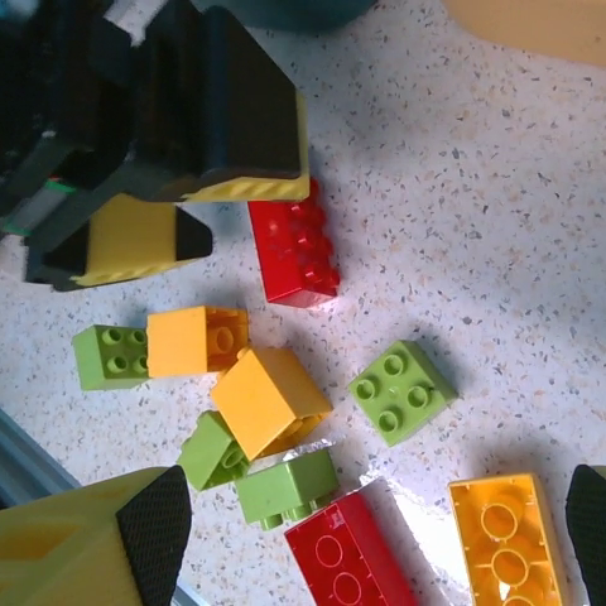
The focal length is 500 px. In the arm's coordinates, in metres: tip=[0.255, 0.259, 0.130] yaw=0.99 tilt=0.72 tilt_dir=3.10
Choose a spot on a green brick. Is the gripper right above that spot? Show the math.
Green brick: pixel (400, 392)
Spot straight below the gripper: (499, 429)
Offset right in the picture ≈ -0.034 m
Offset up in the picture ≈ 0.016 m
Picture right, in the arm's axes = (cos(yaw), sin(yaw)) = (cos(0.99), sin(0.99)) = (0.549, 0.836)
Picture up, in the arm's axes = (-sin(yaw), cos(yaw)) = (-0.836, 0.549)
Move = offset right · picture right + offset up · picture up = -0.034 · (0.549, 0.836) + 0.016 · (-0.836, 0.549) = (-0.032, -0.020) m
New position = tip + move = (0.255, 0.259) + (-0.032, -0.020) = (0.223, 0.239) m
Length of the move = √((-0.032)² + (-0.020)²) = 0.038 m
Lined up (within 0.02 m)? 0.038 ≥ 0.02, so no
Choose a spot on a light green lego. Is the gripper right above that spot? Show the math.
Light green lego: pixel (297, 486)
Spot straight below the gripper: (499, 429)
Offset right in the picture ≈ -0.077 m
Offset up in the picture ≈ -0.023 m
Picture right, in the arm's axes = (cos(yaw), sin(yaw)) = (cos(0.99), sin(0.99)) = (0.549, 0.836)
Picture up, in the arm's axes = (-sin(yaw), cos(yaw)) = (-0.836, 0.549)
Move = offset right · picture right + offset up · picture up = -0.077 · (0.549, 0.836) + (-0.023) · (-0.836, 0.549) = (-0.023, -0.077) m
New position = tip + move = (0.255, 0.259) + (-0.023, -0.077) = (0.232, 0.182) m
Length of the move = √((-0.023)² + (-0.077)²) = 0.080 m
Lined up (within 0.02 m)? 0.080 ≥ 0.02, so no
